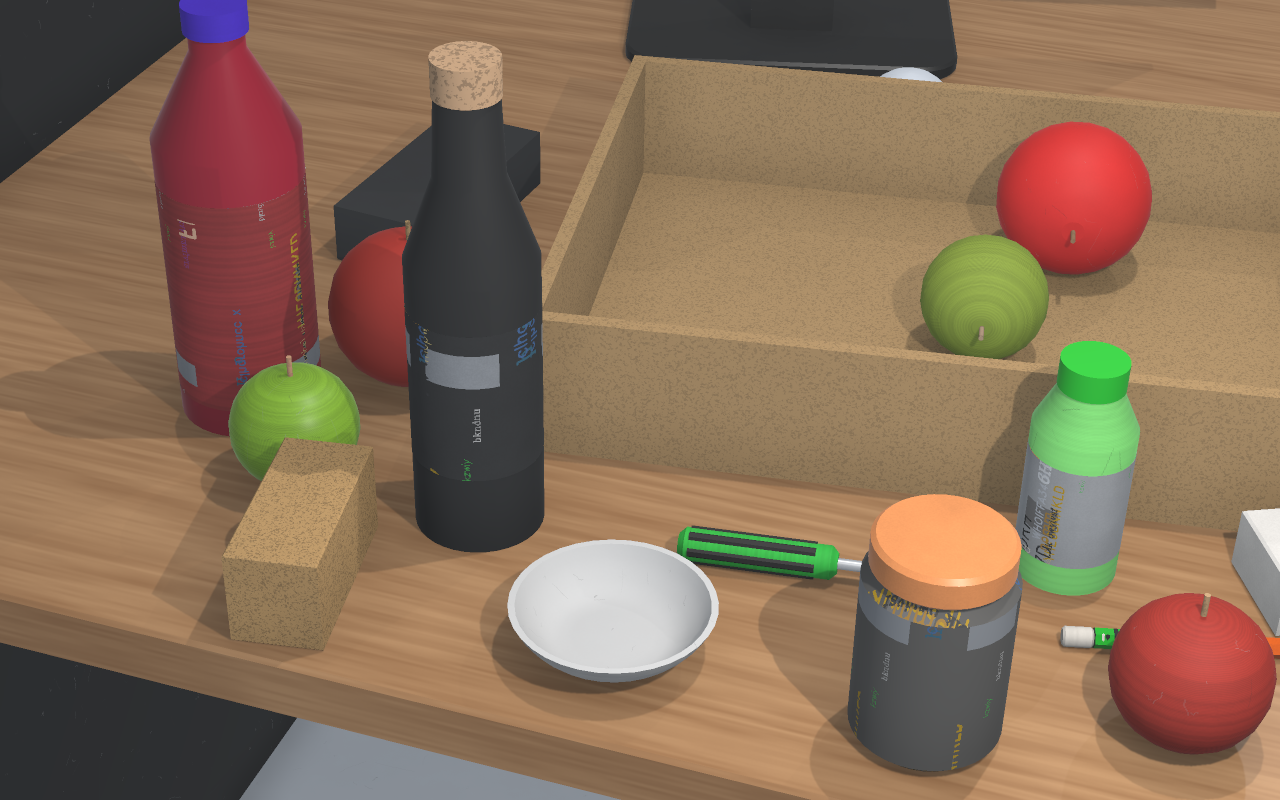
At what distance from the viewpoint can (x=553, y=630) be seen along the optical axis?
3.003 ft

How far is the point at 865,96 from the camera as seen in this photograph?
4.009ft

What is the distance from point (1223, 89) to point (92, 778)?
0.909m

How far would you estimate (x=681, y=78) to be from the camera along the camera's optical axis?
1.236 metres

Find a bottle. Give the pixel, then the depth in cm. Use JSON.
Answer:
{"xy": [1078, 473], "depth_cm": 91.2}

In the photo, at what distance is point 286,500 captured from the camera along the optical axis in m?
0.921

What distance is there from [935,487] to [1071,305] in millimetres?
197

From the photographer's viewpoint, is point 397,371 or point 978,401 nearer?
point 978,401

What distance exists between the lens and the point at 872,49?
55.53 inches

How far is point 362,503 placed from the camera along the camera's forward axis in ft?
3.112

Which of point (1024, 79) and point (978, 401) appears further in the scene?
point (1024, 79)

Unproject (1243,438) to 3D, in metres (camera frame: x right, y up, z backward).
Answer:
(0.273, -0.017, -0.962)

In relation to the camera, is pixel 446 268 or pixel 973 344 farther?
pixel 973 344

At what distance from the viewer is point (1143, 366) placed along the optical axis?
110.2 cm

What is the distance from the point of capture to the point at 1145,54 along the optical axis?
1435 millimetres

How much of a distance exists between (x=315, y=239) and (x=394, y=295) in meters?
0.191

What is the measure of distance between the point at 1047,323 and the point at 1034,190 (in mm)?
71

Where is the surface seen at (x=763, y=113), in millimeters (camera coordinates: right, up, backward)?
(72, 167, -1239)

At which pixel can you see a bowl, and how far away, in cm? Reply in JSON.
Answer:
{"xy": [613, 609], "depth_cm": 92.9}
